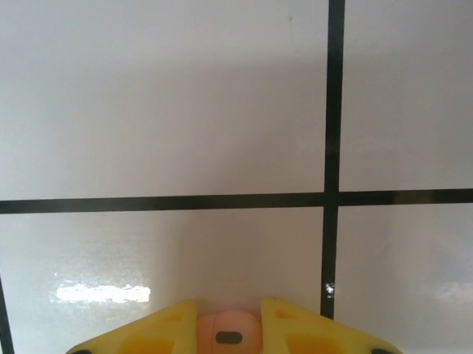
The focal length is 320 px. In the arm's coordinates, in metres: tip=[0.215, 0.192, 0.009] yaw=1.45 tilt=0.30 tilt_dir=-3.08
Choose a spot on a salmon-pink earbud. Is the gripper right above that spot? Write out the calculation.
Salmon-pink earbud: at (228, 334)
Going straight down, the gripper lands at: (229, 316)
Gap right in the image ≈ 0.000 m
Gap up in the image ≈ -0.001 m
Image right, in the arm's axes = (cos(yaw), sin(yaw)) = (cos(1.45), sin(1.45)) = (0.121, 0.993)
Image up, in the arm's axes = (-sin(yaw), cos(yaw)) = (-0.993, 0.121)
Move = gap right × image right + gap up × image up = 0.000 × (0.121, 0.993) + (-0.001) × (-0.993, 0.121) = (0.001, 0.000) m
Goal = tip + move = (0.215, 0.192) + (0.001, 0.000) = (0.216, 0.192) m
Distance to move = √(0.001² + 0.000²) = 0.001 m
Lined up (within 0.02 m)? 0.001 < 0.02, so yes
